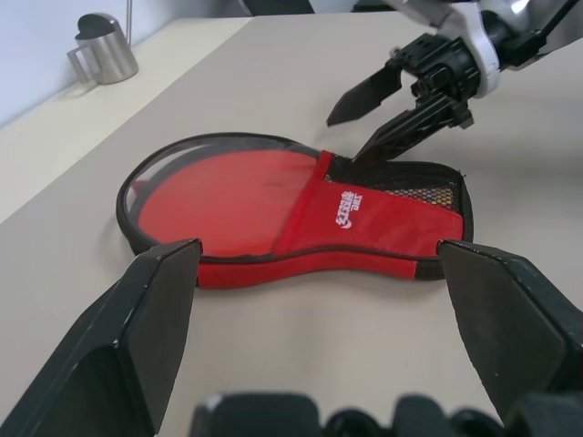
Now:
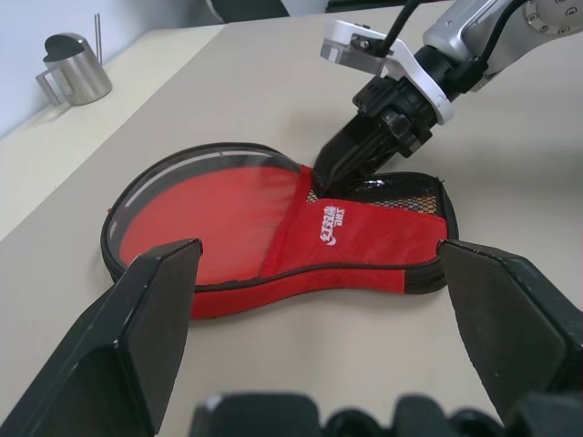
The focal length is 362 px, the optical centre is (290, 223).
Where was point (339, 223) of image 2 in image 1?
[355, 208]
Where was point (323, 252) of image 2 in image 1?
[338, 234]
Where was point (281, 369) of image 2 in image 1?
[288, 343]
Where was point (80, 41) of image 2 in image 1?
[112, 22]
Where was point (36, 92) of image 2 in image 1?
[66, 68]
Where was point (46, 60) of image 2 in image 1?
[77, 38]
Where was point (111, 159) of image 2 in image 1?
[134, 136]
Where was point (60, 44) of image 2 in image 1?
[92, 23]
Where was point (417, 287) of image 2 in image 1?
[430, 272]
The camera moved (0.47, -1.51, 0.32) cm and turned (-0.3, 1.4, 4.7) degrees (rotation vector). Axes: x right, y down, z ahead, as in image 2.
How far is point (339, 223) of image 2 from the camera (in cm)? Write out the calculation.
In image 1: (355, 208)
Lens distortion: small
Without the rotation = (355, 208) rotated by (0.3, -1.4, -4.7) degrees = (344, 201)
Shift in y = 201 - 223 = -22 px
Pixels from centre = 201 - 223 = -22 px
Depth = (focal length * move down - pixels from centre * move ahead) / shift = (362 * (-1.51) - (-22) * 0.32) / (-22) = (-546.62 - (-7.04)) / (-22) = -539.58 / (-22) = 24.5 cm
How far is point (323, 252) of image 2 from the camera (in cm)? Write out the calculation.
In image 1: (338, 234)
Lens distortion: small
Without the rotation = (338, 234) rotated by (0.3, -1.4, -4.7) degrees = (330, 228)
Shift in y = 228 - 252 = -24 px
Pixels from centre = 228 - 223 = 5 px
Depth = (focal length * move down - pixels from centre * move ahead) / shift = (362 * (-1.51) - 5 * 0.32) / (-24) = (-546.62 - 1.6) / (-24) = -548.22 / (-24) = 22.8 cm
